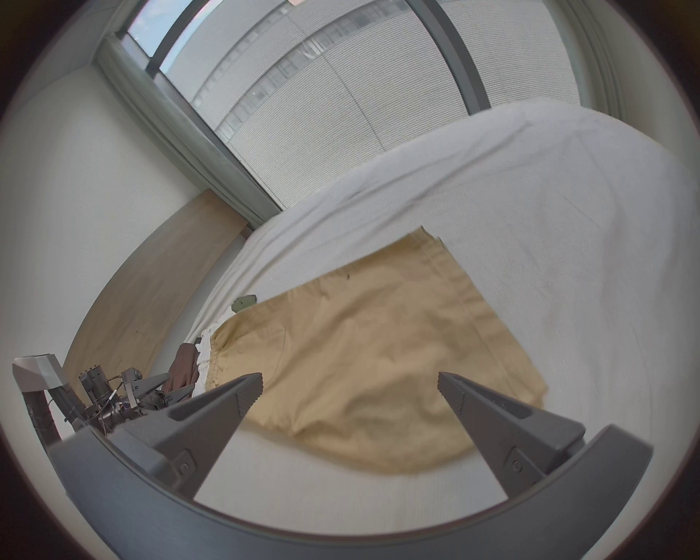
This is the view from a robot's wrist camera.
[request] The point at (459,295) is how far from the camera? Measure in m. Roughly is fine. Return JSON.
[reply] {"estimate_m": 0.18}
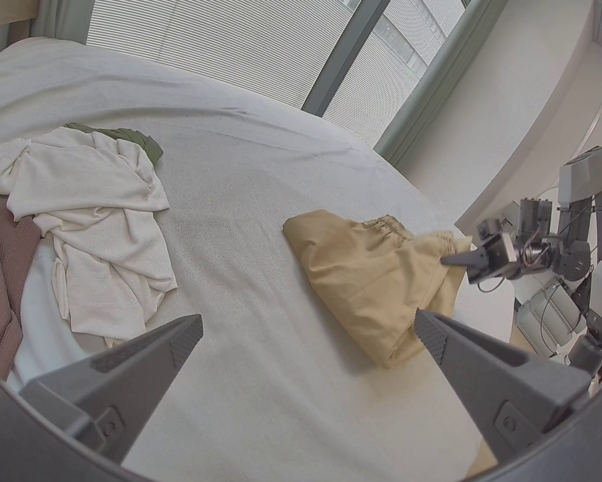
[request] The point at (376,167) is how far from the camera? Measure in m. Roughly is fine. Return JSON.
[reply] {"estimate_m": 1.03}
